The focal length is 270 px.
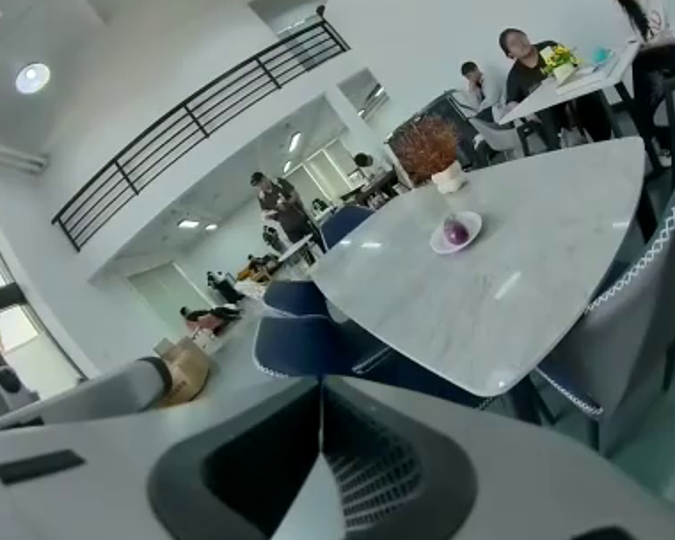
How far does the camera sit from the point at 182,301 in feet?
20.91

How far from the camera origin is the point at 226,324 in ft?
20.01

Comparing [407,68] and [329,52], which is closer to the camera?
[407,68]

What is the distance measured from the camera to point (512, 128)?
1.38 meters

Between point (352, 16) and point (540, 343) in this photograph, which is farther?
point (352, 16)

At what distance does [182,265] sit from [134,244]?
2.09 m

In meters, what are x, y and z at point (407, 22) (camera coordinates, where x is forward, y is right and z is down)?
(2.763, 0.999, -3.358)

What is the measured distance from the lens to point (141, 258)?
5.12m

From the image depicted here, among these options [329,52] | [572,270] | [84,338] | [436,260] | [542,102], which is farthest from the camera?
[329,52]

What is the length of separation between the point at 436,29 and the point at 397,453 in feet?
13.56

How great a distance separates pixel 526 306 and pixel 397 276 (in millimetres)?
348

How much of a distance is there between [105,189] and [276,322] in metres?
5.04

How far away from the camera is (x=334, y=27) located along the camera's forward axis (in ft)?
12.97

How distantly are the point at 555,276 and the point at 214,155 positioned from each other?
474.6 cm

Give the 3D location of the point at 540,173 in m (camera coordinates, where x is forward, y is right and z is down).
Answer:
(0.541, 0.497, -0.227)

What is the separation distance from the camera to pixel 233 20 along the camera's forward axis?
3601mm

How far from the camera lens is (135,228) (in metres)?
3.85

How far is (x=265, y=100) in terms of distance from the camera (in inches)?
156.92

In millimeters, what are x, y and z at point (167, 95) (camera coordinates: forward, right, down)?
(3601, -2936, -3007)

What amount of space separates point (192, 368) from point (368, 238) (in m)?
3.38

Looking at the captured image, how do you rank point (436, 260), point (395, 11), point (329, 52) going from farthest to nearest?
point (329, 52)
point (395, 11)
point (436, 260)

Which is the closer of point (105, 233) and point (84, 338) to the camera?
point (84, 338)

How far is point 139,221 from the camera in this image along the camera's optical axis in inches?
151.83
